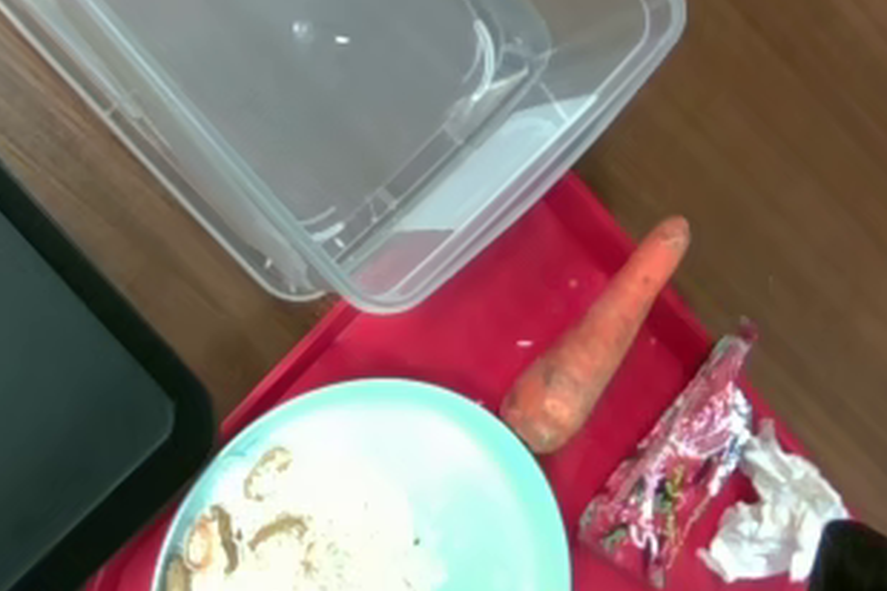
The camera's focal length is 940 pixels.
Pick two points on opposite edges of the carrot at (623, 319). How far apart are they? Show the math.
Actual span ≈ 11.5 cm
Endpoints: (520, 434), (682, 255)
Span in the image = sqrt((682 - 520)^2 + (434 - 255)^2) = 241 px
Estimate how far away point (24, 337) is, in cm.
36.0
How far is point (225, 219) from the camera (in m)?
0.391
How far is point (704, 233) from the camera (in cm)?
48.5
